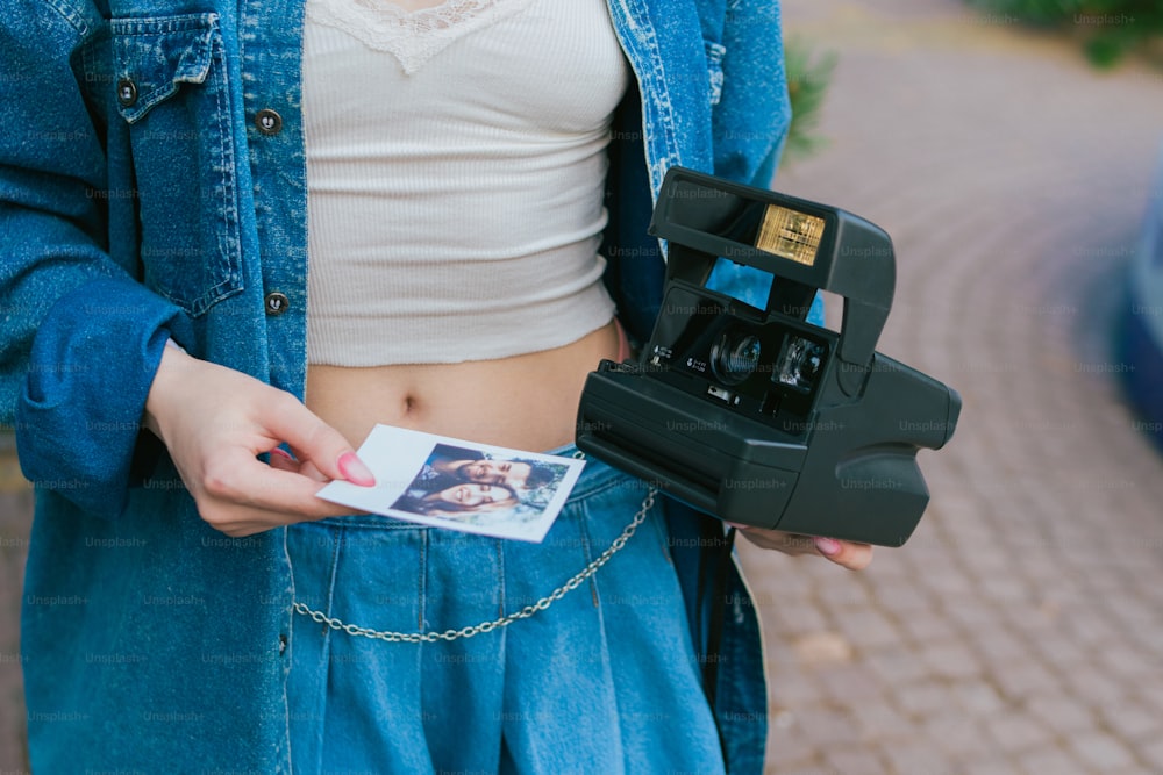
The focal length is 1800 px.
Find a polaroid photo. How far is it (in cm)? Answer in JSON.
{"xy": [461, 483], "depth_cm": 77.8}
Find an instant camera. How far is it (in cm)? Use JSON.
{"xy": [772, 374], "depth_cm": 75.9}
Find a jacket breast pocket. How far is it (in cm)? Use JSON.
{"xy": [180, 153], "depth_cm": 78.0}
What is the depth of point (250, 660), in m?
0.803
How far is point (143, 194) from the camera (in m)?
0.794
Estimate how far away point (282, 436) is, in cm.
73.2
